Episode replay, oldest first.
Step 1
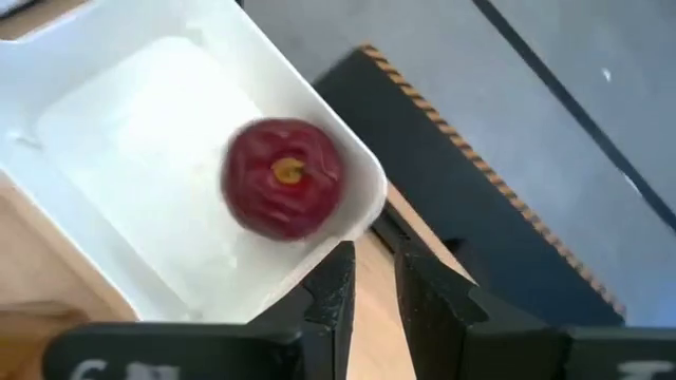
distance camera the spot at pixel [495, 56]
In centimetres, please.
137.0
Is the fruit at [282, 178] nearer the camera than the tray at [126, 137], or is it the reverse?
fruit
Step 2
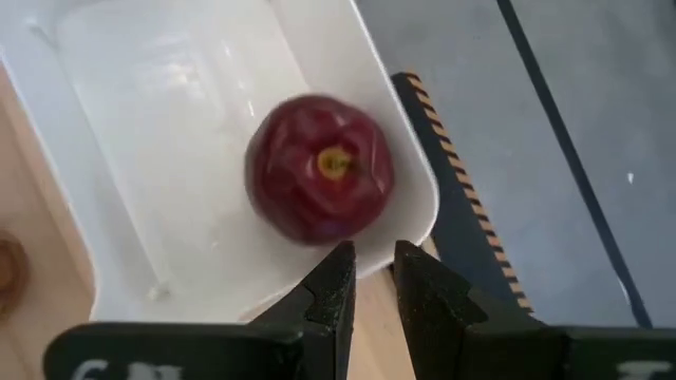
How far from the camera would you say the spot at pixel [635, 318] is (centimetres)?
144.5
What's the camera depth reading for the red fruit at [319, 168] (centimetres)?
14.0
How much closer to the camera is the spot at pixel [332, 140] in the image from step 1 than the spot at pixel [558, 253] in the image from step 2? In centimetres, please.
115.8
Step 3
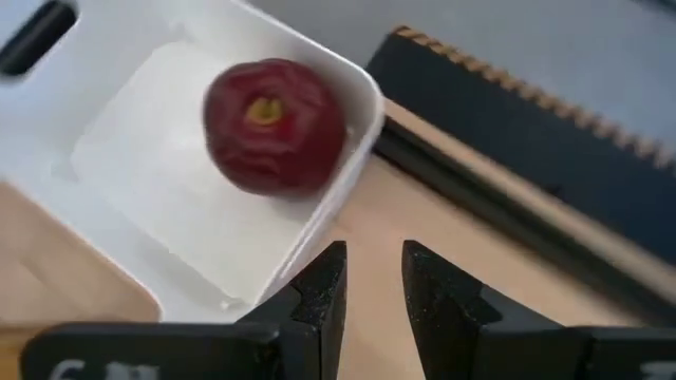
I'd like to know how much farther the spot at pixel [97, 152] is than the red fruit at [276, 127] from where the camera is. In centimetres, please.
9.0
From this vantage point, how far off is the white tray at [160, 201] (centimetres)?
22.9
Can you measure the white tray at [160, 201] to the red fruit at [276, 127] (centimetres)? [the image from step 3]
12.7
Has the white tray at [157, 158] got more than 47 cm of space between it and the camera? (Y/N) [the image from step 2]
N
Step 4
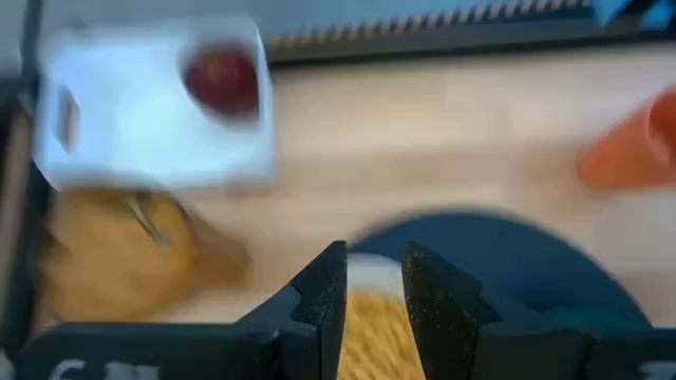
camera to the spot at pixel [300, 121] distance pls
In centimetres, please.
38.2
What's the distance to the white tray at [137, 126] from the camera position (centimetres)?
38.3
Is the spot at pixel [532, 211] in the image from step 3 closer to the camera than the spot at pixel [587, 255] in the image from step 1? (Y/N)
Y
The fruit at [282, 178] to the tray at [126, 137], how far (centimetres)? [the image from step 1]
13.4
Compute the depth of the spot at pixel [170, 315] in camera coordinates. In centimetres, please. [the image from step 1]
21.9
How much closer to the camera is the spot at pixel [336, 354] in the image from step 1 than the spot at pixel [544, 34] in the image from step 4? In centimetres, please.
32.3
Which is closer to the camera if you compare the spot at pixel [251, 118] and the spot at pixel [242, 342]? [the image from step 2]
spot at pixel [242, 342]
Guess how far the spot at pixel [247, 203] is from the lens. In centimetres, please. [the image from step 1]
16.8
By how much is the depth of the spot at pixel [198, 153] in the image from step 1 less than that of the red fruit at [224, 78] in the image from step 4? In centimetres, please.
6.9
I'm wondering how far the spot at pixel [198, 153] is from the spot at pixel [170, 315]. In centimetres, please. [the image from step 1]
10.9
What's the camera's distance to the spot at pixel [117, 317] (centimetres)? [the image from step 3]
21.4
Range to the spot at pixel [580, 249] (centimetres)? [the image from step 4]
34.3
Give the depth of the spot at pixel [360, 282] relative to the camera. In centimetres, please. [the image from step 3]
21.2
